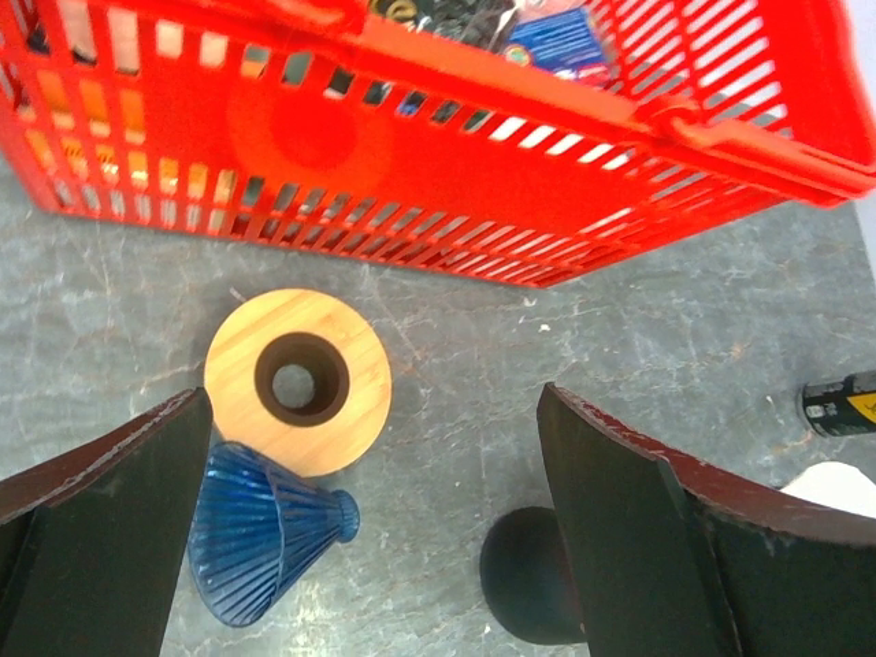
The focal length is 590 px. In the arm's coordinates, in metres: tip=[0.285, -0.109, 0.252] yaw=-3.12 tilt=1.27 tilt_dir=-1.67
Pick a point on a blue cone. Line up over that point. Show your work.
Blue cone: pixel (268, 523)
Spot straight below the gripper: (245, 482)
Error right in the image ≈ 0.013 m
Error up in the image ≈ -0.020 m
Image right, in the arm's axes = (cos(yaw), sin(yaw)) = (cos(-3.12), sin(-3.12)) = (-1.000, -0.022)
Image up, in the arm's axes = (-sin(yaw), cos(yaw)) = (0.022, -1.000)
Move = error right × image right + error up × image up = 0.013 × (-1.000, -0.022) + (-0.020) × (0.022, -1.000) = (-0.013, 0.020) m
Goal = tip + move = (0.285, -0.109) + (-0.013, 0.020) = (0.272, -0.089) m
Distance to move = √((-0.013)² + 0.020²) = 0.024 m
Lined up before moving (within 0.02 m)? 0.024 ≥ 0.02, so no
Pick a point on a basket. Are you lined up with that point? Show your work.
Basket: pixel (285, 123)
Spot straight below the gripper: (245, 482)
Error right in the image ≈ -0.013 m (as if seen from straight overhead; perspective puts the point's pixel right of the landing spot)
Error up in the image ≈ 0.140 m
Image right, in the arm's axes = (cos(yaw), sin(yaw)) = (cos(-3.12), sin(-3.12)) = (-1.000, -0.022)
Image up, in the arm's axes = (-sin(yaw), cos(yaw)) = (0.022, -1.000)
Move = error right × image right + error up × image up = -0.013 × (-1.000, -0.022) + 0.140 × (0.022, -1.000) = (0.016, -0.140) m
Goal = tip + move = (0.285, -0.109) + (0.016, -0.140) = (0.301, -0.249) m
Distance to move = √(0.016² + (-0.140)²) = 0.141 m
Lined up (within 0.02 m)? 0.141 ≥ 0.02, so no
